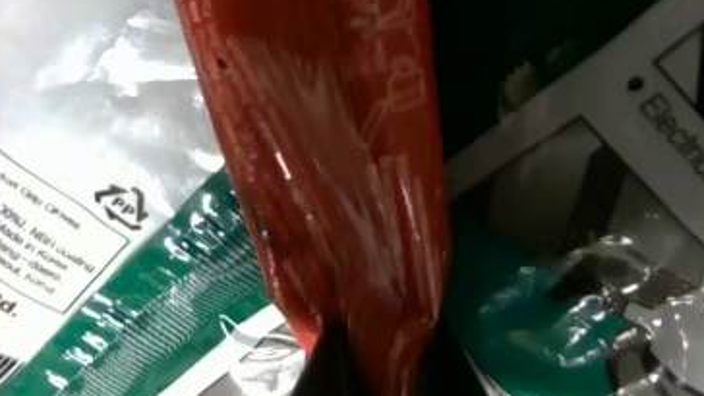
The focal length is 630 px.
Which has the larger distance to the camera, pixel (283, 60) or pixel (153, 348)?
pixel (153, 348)
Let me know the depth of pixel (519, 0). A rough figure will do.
0.07m
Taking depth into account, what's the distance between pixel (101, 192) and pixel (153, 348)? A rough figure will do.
0.03m
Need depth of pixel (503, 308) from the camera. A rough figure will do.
0.09m
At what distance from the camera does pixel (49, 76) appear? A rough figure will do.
0.09m
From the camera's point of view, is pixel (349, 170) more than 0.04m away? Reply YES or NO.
YES
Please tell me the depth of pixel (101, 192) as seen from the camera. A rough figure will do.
0.10m
